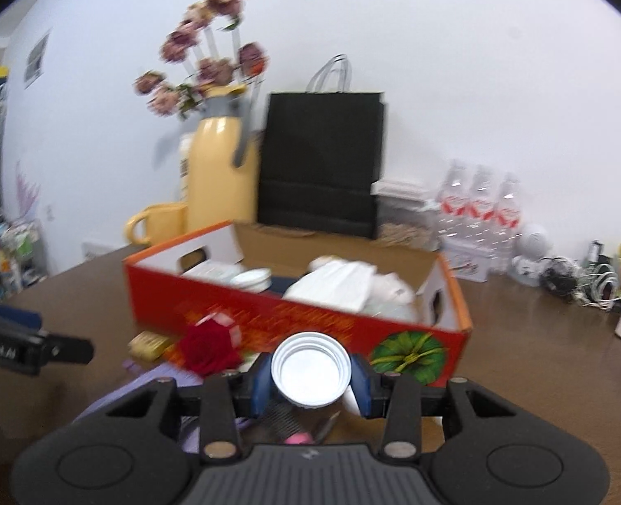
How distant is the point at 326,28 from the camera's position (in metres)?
0.619

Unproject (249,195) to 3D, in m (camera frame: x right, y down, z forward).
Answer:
(-0.115, -0.109, 0.571)

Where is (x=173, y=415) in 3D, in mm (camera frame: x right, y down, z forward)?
(-40, 46, 72)

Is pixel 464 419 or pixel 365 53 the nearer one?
pixel 464 419

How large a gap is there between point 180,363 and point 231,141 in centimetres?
41.1

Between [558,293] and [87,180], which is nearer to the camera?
[558,293]

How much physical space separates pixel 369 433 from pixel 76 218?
149.4cm

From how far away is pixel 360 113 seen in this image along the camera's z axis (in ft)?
1.812

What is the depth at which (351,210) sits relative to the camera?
604 mm

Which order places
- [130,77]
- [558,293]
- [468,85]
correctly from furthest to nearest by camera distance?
[130,77] → [468,85] → [558,293]

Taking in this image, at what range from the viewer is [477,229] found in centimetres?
58.1

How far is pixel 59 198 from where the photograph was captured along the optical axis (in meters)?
1.148

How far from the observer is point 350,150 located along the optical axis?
579 millimetres

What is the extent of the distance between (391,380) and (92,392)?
240 mm

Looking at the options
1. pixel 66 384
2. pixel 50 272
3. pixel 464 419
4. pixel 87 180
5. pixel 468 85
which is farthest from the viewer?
pixel 50 272

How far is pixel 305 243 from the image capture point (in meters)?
0.463

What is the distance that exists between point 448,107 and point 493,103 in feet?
0.363

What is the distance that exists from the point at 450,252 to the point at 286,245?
1.011 ft

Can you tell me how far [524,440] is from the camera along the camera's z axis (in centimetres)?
4.5

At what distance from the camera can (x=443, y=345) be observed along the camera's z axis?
0.666 ft

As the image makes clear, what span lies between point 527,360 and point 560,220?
478mm

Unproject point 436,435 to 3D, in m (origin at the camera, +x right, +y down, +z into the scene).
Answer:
(0.093, 0.131, 0.180)

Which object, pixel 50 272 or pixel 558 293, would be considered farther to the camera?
pixel 50 272
